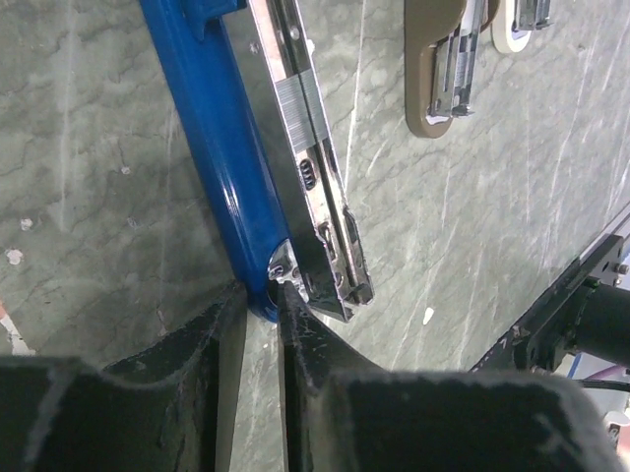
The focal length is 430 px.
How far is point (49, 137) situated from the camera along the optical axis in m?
0.101

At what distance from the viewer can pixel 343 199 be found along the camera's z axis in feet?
0.441

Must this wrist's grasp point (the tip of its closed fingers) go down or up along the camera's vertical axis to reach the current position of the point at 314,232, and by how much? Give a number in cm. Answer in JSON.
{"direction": "up", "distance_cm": 1.9}

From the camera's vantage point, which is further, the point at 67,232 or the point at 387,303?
the point at 387,303

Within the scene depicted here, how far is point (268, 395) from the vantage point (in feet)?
0.569

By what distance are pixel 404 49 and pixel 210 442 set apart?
16.7cm

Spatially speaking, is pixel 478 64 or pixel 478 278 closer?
pixel 478 64

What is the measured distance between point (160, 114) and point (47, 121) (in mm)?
30

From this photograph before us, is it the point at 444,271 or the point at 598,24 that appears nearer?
the point at 444,271

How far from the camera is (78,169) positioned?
0.107 meters

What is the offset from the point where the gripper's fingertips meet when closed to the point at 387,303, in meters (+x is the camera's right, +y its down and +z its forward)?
(0.056, 0.015, 0.068)

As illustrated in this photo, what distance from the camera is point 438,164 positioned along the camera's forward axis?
0.718 feet

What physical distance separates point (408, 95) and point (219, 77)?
0.099 meters

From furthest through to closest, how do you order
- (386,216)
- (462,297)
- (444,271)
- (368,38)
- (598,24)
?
1. (598,24)
2. (462,297)
3. (444,271)
4. (386,216)
5. (368,38)

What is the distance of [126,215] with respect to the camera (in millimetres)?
118

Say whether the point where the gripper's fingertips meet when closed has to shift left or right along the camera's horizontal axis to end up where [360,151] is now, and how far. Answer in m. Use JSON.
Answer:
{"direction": "right", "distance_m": 0.039}

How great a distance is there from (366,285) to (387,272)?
65 mm

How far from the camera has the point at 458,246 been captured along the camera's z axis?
250 mm

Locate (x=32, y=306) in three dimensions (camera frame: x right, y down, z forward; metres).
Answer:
(-0.075, 0.019, 0.106)

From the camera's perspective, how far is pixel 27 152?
0.098 meters

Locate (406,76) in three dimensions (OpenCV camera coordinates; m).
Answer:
(0.039, -0.069, 0.186)

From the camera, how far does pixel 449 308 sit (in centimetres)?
26.0

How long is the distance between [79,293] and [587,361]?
0.437 meters

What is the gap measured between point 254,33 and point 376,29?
0.078 m

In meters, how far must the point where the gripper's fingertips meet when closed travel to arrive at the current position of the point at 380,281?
0.078

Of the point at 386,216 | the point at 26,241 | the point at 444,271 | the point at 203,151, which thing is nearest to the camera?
the point at 26,241

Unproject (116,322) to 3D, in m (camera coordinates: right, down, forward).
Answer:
(-0.060, 0.026, 0.123)
